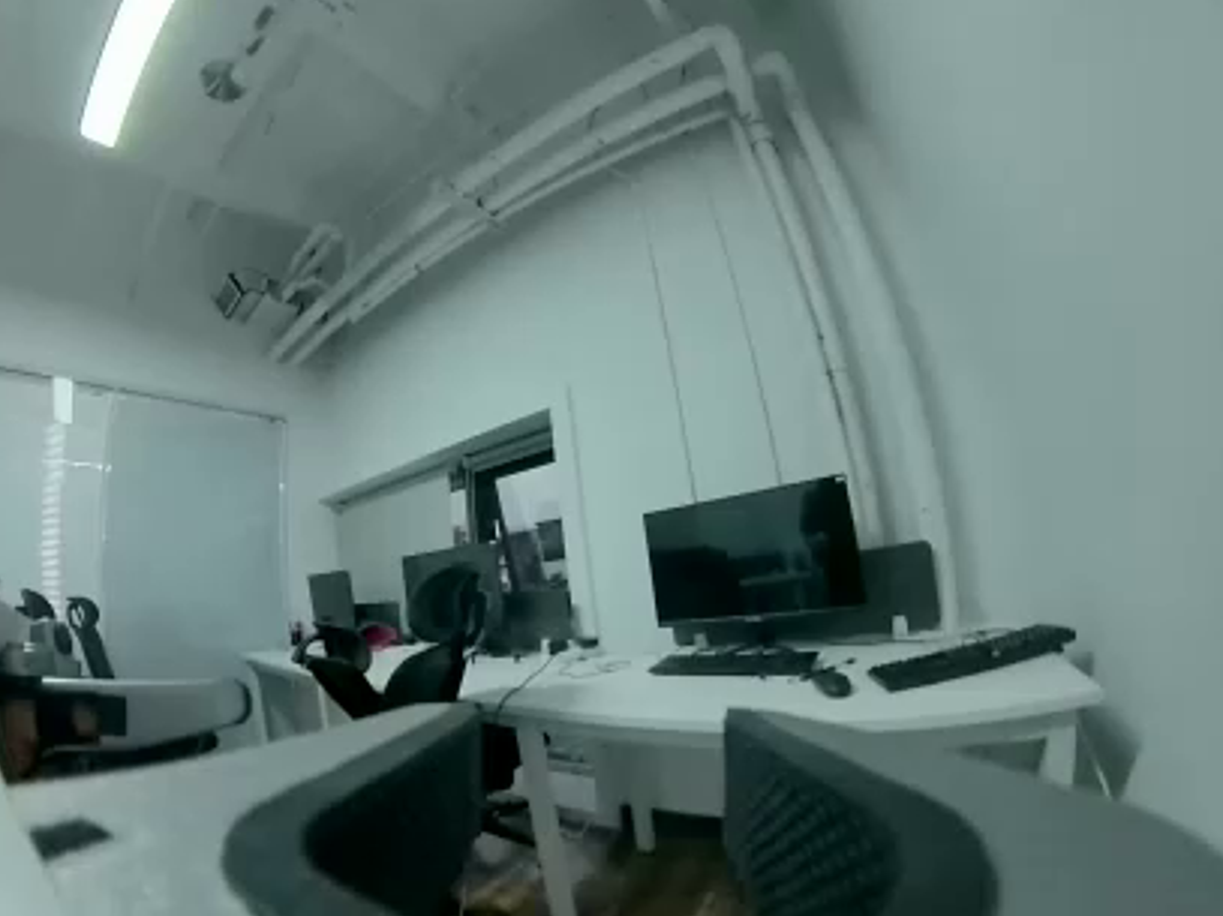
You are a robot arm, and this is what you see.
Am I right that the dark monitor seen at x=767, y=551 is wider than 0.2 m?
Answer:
yes
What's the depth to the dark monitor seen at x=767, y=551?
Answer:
1.231 m
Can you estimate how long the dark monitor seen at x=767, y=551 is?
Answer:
0.597 m
